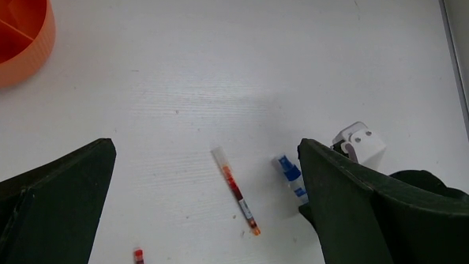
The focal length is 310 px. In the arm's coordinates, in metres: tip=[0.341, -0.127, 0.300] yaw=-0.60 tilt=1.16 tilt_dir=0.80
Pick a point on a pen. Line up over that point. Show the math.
Pen: pixel (219, 154)
Spot straight below the gripper: (139, 171)
Offset right in the picture ≈ 0.114 m
Offset up in the picture ≈ 0.026 m
Picture right, in the arm's axes = (cos(yaw), sin(yaw)) = (cos(-0.60), sin(-0.60)) = (0.825, -0.565)
Picture up, in the arm's axes = (-sin(yaw), cos(yaw)) = (0.565, 0.825)
Move = offset right · picture right + offset up · picture up = 0.114 · (0.825, -0.565) + 0.026 · (0.565, 0.825) = (0.109, -0.043) m
Goal = tip + move = (0.341, -0.127) + (0.109, -0.043) = (0.450, -0.170) m
Length of the move = √(0.109² + (-0.043)²) = 0.117 m
Already lined up (within 0.02 m)? 0.117 ≥ 0.02, so no
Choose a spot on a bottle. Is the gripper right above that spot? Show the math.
Bottle: pixel (292, 173)
Spot straight below the gripper: (139, 171)
Offset right in the picture ≈ 0.226 m
Offset up in the picture ≈ -0.002 m
Picture right, in the arm's axes = (cos(yaw), sin(yaw)) = (cos(-0.60), sin(-0.60)) = (0.825, -0.565)
Picture up, in the arm's axes = (-sin(yaw), cos(yaw)) = (0.565, 0.825)
Move = offset right · picture right + offset up · picture up = 0.226 · (0.825, -0.565) + (-0.002) · (0.565, 0.825) = (0.185, -0.129) m
Goal = tip + move = (0.341, -0.127) + (0.185, -0.129) = (0.526, -0.256) m
Length of the move = √(0.185² + (-0.129)²) = 0.226 m
Lined up (within 0.02 m)? 0.226 ≥ 0.02, so no
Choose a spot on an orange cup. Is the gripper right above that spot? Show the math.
Orange cup: pixel (9, 27)
Spot straight below the gripper: (139, 171)
Offset right in the picture ≈ -0.143 m
Offset up in the picture ≈ 0.134 m
Picture right, in the arm's axes = (cos(yaw), sin(yaw)) = (cos(-0.60), sin(-0.60)) = (0.825, -0.565)
Picture up, in the arm's axes = (-sin(yaw), cos(yaw)) = (0.565, 0.825)
Move = offset right · picture right + offset up · picture up = -0.143 · (0.825, -0.565) + 0.134 · (0.565, 0.825) = (-0.042, 0.191) m
Goal = tip + move = (0.341, -0.127) + (-0.042, 0.191) = (0.299, 0.064) m
Length of the move = √((-0.042)² + 0.191²) = 0.196 m
Lined up (within 0.02 m)? 0.196 ≥ 0.02, so no
